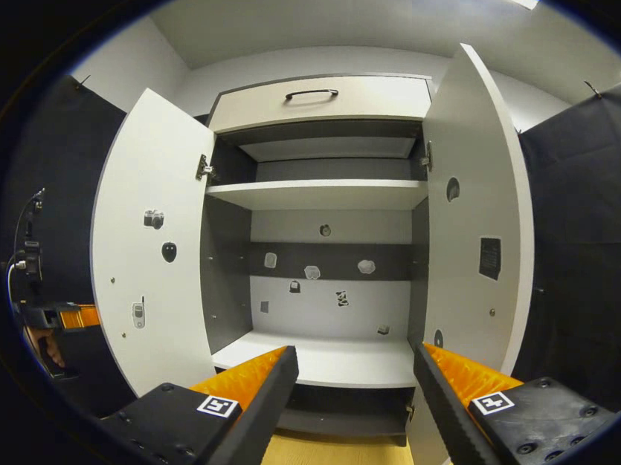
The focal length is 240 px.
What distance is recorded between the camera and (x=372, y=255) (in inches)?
30.09

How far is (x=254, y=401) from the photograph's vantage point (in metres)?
0.081

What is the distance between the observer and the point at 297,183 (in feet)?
1.680

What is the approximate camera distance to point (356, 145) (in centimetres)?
65.7

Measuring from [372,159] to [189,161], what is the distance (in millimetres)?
590

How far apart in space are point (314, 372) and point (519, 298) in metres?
0.507

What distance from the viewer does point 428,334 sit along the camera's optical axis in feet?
1.250

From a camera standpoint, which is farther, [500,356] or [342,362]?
[342,362]

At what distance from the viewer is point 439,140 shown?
343 millimetres

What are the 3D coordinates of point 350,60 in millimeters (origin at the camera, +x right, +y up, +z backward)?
(191, 1316, -1193)

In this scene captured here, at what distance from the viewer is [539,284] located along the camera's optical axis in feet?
2.183

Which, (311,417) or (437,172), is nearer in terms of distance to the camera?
(437,172)

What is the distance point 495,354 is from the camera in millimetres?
137

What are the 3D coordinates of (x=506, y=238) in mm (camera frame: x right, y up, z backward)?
(164, -4, -153)

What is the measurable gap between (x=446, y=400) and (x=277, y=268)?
788 mm

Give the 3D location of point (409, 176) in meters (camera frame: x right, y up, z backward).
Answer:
(0.331, 0.223, -0.745)

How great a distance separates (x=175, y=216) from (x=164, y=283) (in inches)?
6.06

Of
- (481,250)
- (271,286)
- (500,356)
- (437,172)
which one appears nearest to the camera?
(500,356)

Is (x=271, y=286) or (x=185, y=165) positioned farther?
(x=271, y=286)

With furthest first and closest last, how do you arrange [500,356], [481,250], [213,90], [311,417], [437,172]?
[213,90]
[311,417]
[437,172]
[481,250]
[500,356]

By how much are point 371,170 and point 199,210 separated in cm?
56.7

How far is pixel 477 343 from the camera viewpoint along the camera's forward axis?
178mm
